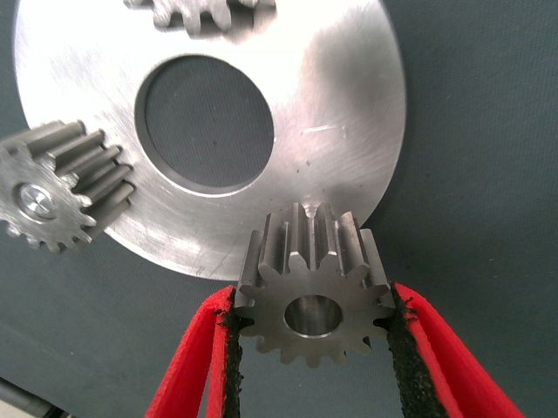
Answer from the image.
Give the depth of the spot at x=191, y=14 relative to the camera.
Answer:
7.7 centimeters
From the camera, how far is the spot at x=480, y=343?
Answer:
16.3 centimeters
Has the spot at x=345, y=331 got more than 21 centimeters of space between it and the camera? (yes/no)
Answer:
No
